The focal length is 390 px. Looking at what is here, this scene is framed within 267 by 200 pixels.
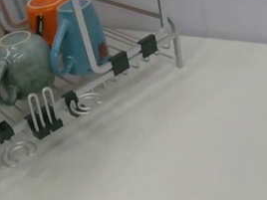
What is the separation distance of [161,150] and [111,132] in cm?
9.3

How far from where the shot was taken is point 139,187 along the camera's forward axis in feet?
1.618

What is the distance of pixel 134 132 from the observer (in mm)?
585

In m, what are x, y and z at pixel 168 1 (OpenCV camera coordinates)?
(0.068, -0.189, 0.794)

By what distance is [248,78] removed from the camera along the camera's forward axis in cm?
64.9

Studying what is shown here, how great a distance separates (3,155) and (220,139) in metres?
0.292

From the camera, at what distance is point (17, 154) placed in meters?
0.501

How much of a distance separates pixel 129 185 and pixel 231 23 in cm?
40.0

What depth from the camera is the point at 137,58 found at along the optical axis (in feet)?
2.088

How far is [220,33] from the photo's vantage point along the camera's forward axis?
30.37 inches

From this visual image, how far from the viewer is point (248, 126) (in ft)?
1.807

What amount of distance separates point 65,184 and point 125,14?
458 millimetres

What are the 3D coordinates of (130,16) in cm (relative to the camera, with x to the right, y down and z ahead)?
(-0.8, -17.3, 85.7)

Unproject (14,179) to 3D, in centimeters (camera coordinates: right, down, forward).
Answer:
(-17.1, 11.4, 54.7)

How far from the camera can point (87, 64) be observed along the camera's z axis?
646 millimetres

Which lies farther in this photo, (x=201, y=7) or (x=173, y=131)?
(x=201, y=7)

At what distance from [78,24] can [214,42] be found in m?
0.319

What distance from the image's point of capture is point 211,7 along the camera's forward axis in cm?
75.1

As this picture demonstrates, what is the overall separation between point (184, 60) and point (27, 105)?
0.295 meters
